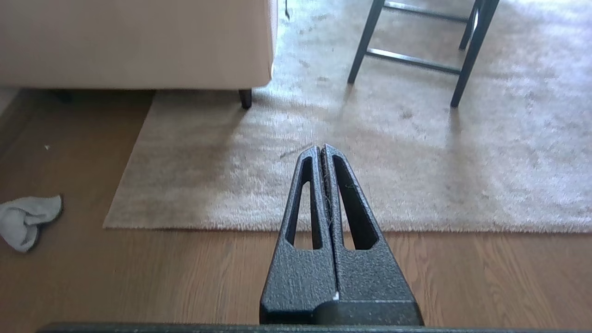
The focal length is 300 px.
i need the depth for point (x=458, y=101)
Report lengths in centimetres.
101.8
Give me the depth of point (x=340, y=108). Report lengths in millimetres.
1030
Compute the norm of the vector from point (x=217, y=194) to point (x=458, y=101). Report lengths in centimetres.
85.4
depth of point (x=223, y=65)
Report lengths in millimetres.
818
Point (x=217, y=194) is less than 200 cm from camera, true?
yes
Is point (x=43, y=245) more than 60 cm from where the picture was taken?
yes
